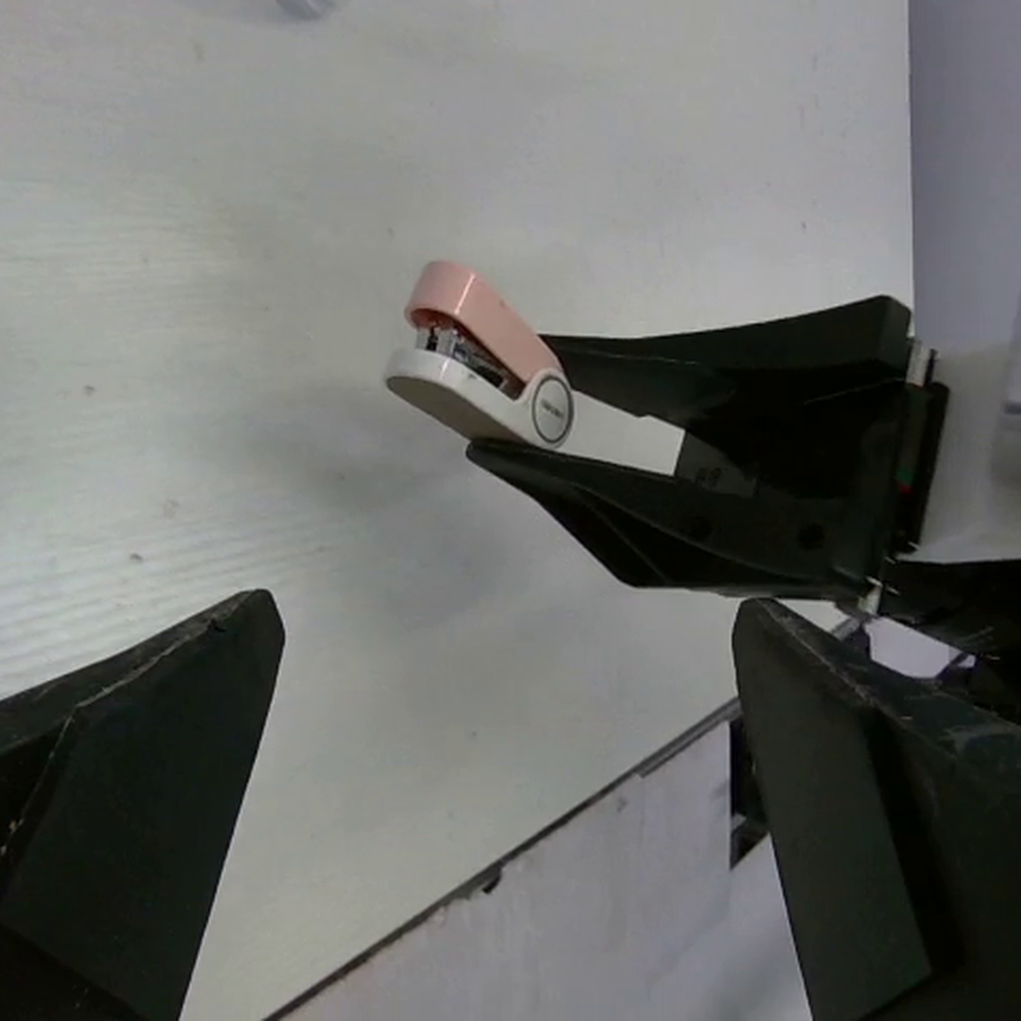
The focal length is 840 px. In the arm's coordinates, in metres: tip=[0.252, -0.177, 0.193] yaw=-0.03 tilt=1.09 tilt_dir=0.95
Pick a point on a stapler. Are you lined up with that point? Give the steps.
Stapler: at (486, 358)
Where the gripper would land if it went straight down: (121, 548)
Gap right in the image: about 0.068 m
Gap up in the image: about 0.059 m
Image right, in the arm's axes = (cos(yaw), sin(yaw)) = (cos(-0.03), sin(-0.03)) = (1.000, -0.030)
Image up, in the arm's axes = (-sin(yaw), cos(yaw)) = (0.030, 1.000)
Move = gap right * image right + gap up * image up = 0.068 * (1.000, -0.030) + 0.059 * (0.030, 1.000) = (0.070, 0.057) m
Goal = tip + move = (0.252, -0.177) + (0.070, 0.057) = (0.322, -0.120) m
Distance to move = sqrt(0.070^2 + 0.057^2) = 0.090 m
Lined up (within 0.02 m)? 0.090 >= 0.02, so no
